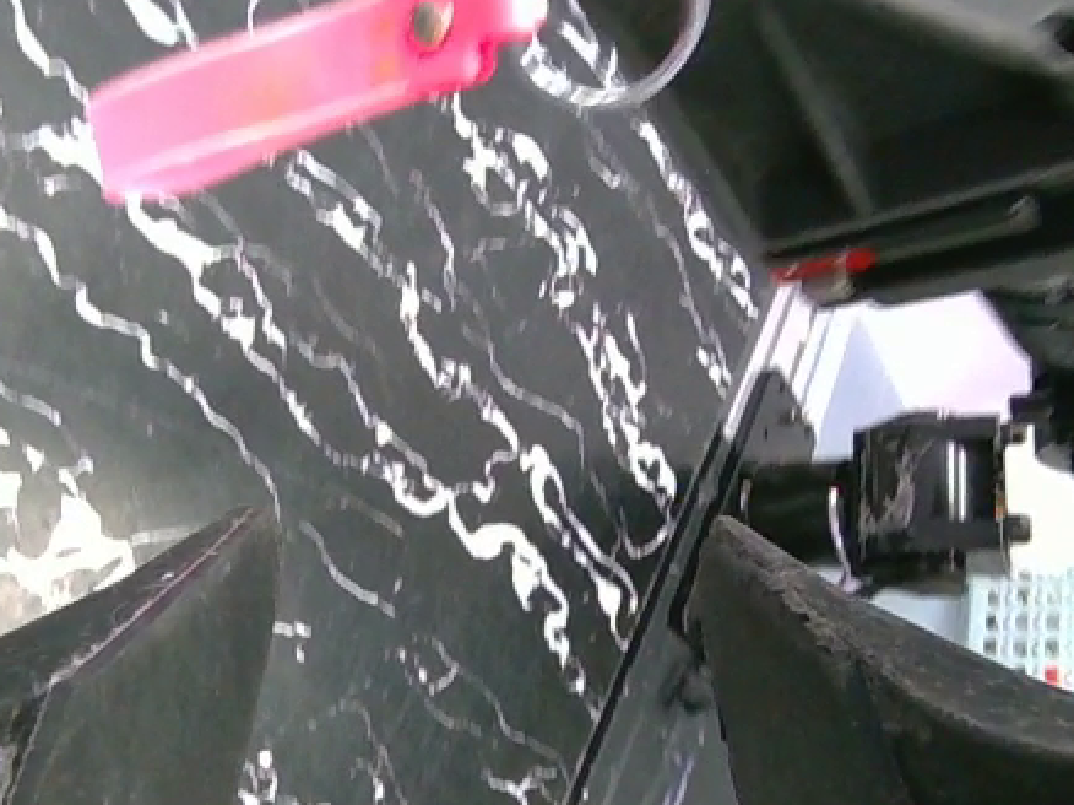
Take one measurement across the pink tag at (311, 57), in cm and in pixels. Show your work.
Real span ~ 1.8 cm
Opposite edges: (295, 16), (340, 127)
Span in pixels = sqrt((340 - 295)**2 + (127 - 16)**2) = 120 px
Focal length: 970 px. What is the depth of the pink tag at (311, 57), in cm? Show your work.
Distance from the camera = focal length * real span / span in pixels = 970 * 1.8 / 120 = 14.6 cm
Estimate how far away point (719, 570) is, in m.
0.13
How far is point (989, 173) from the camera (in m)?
0.16
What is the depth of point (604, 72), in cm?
51.7
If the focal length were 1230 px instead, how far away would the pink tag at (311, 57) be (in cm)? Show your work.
Distance from the camera = focal length * real span / span in pixels = 1230 * 1.8 / 120 = 18.4 cm
